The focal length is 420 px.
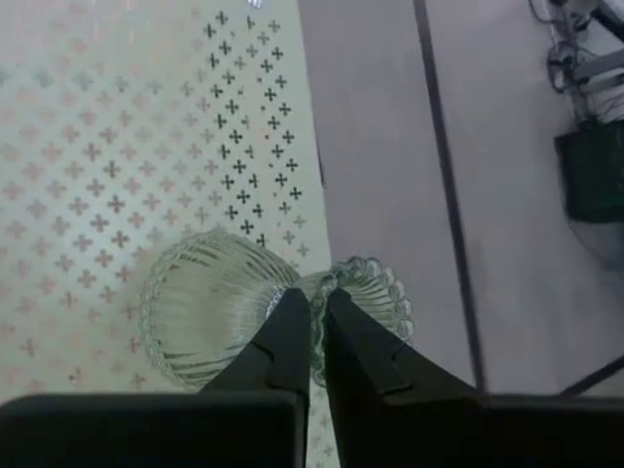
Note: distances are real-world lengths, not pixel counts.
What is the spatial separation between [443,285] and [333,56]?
950 millimetres

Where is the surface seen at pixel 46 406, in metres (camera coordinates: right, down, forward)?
(-0.022, 0.014, 0.033)

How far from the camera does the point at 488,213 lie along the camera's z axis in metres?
1.896

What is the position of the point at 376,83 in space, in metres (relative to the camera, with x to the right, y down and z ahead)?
(0.238, -0.561, 1.619)

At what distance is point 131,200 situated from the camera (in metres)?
0.188

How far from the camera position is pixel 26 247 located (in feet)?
0.535

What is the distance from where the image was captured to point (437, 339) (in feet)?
5.373

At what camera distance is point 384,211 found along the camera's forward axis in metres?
1.564

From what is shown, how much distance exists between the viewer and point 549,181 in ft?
7.198

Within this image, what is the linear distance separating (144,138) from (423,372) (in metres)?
0.174

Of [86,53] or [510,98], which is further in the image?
[510,98]

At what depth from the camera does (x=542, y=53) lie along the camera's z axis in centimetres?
230.2

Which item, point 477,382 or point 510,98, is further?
point 510,98

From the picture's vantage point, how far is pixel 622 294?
8.122ft

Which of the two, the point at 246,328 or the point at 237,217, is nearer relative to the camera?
the point at 246,328

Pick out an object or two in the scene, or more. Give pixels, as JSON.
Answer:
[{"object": "clear glass holder", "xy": [216, 312]}]

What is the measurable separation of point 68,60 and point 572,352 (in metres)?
2.476

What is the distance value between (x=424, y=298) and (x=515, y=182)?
0.810 metres
